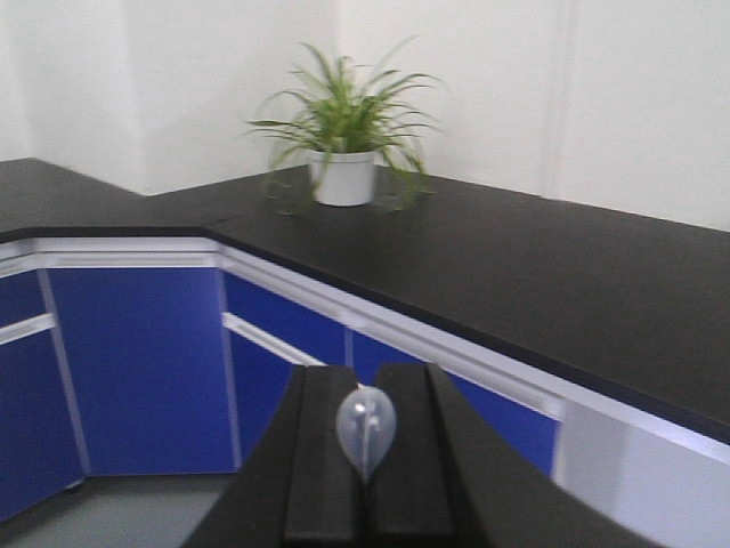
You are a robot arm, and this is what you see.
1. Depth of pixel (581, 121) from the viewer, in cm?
It's about 133.5 cm away.
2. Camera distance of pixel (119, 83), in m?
1.337 m from the camera.
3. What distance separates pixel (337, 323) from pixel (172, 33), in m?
The distance is about 0.834 m.
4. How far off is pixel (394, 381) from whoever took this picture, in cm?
It's about 10.9 cm away.
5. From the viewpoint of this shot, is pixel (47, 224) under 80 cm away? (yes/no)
No.
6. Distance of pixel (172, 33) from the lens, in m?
I'd estimate 1.348 m.
